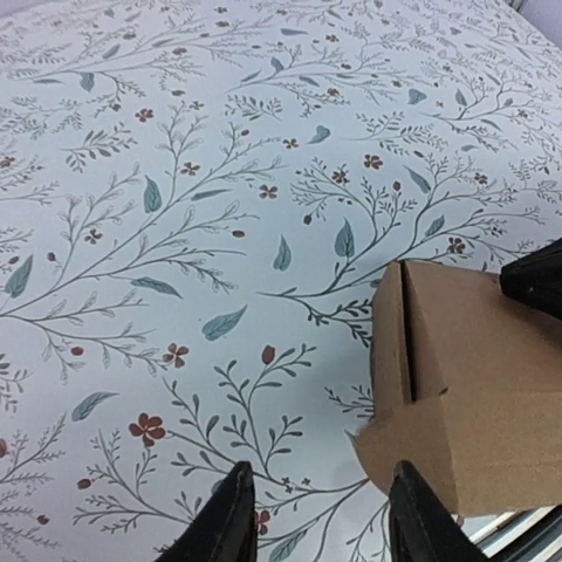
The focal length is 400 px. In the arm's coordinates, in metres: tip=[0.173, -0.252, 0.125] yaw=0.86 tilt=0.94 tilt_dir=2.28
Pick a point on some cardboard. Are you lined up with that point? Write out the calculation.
Cardboard: pixel (509, 410)
Where the gripper would land if it went straight down: (277, 476)
Offset right in the image ≈ 0.083 m
Offset up in the image ≈ 0.023 m
Image right, in the arm's axes = (cos(yaw), sin(yaw)) = (cos(0.86), sin(0.86)) = (0.652, 0.758)
Image up, in the arm's axes = (-sin(yaw), cos(yaw)) = (-0.758, 0.652)
Move = offset right * image right + offset up * image up = 0.083 * (0.652, 0.758) + 0.023 * (-0.758, 0.652) = (0.037, 0.078) m
Goal = tip + move = (0.173, -0.252) + (0.037, 0.078) = (0.210, -0.174) m
Length of the move = sqrt(0.037^2 + 0.078^2) = 0.086 m
Lined up (within 0.02 m)? 0.086 >= 0.02, so no
